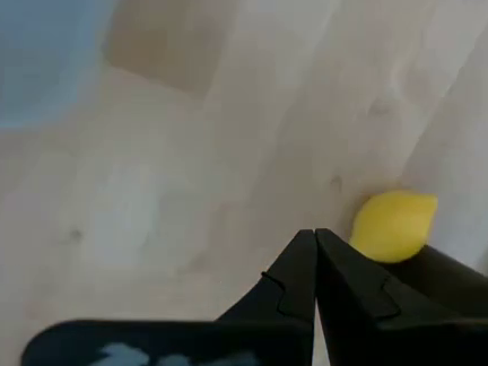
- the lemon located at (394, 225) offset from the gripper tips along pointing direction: 99 mm.
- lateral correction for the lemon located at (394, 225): Right.
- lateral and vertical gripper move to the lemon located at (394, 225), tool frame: Right 59 mm, down 44 mm.
